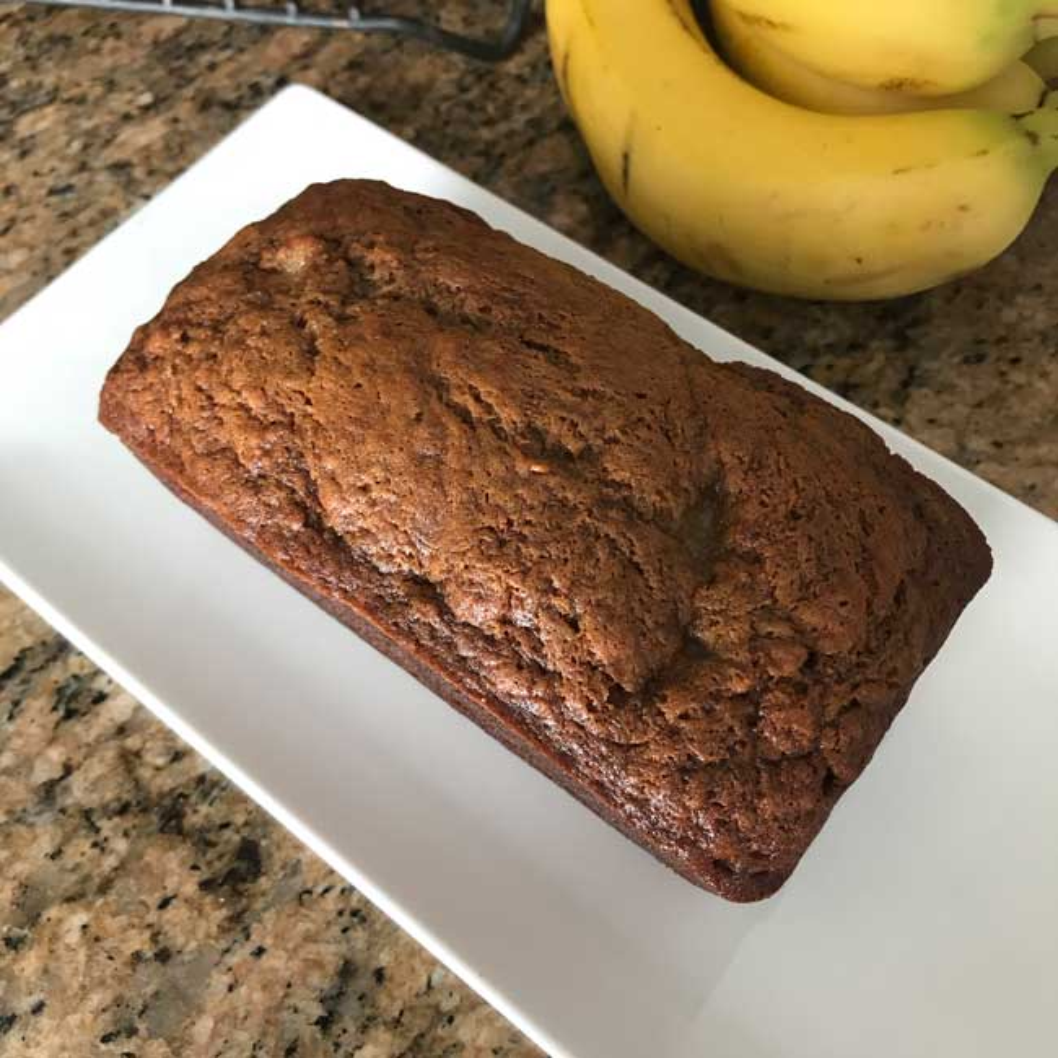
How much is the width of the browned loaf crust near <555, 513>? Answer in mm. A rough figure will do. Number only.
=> 100
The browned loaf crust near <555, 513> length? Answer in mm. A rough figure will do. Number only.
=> 195
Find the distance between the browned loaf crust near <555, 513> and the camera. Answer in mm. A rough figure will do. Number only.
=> 409
